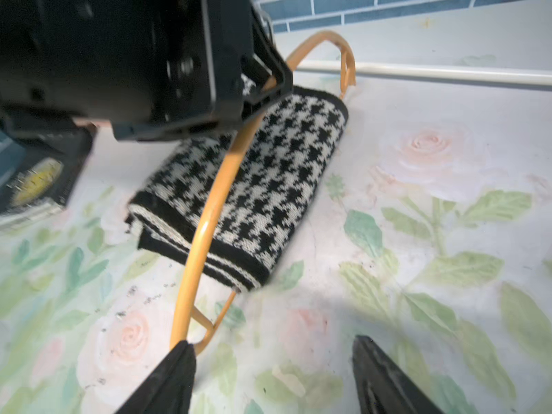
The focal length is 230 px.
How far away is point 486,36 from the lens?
0.36 meters

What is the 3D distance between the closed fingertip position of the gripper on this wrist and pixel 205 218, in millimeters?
67

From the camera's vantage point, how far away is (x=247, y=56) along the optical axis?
0.09 metres

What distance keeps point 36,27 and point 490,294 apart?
0.910ft

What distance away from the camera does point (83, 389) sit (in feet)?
0.69

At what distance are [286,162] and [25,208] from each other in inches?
17.67

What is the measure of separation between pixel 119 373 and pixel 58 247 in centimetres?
22.8

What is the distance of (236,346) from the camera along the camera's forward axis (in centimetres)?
19.9

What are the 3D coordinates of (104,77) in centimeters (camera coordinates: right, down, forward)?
(-5.9, -4.1, 7.9)

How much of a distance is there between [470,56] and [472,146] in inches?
6.72

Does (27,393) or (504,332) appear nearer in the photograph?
(504,332)

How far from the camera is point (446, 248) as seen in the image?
0.671 feet

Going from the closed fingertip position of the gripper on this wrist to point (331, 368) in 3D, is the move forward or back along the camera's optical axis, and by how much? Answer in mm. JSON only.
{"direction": "forward", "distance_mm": 81}

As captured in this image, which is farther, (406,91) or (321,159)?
(406,91)

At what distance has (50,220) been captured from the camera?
372 mm

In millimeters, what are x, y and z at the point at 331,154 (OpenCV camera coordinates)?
(70, -61, 298)

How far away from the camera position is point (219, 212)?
5.11 inches

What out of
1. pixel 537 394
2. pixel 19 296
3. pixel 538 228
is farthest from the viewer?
pixel 19 296

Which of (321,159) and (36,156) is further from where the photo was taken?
(36,156)

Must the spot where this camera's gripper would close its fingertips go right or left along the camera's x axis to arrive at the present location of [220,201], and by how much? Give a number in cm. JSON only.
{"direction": "left", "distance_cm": 2.8}

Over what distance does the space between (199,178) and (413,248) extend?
20.5cm

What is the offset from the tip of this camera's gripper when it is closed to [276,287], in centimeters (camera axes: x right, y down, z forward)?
(0.4, 1.8, 12.6)

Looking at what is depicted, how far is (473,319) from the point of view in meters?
0.17

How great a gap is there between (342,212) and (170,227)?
168 millimetres

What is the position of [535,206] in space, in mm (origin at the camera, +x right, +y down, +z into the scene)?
(222, 0, 207)

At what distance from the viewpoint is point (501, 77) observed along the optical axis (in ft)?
0.93

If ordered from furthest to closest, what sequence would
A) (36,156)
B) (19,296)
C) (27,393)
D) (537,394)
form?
(36,156) > (19,296) > (27,393) > (537,394)
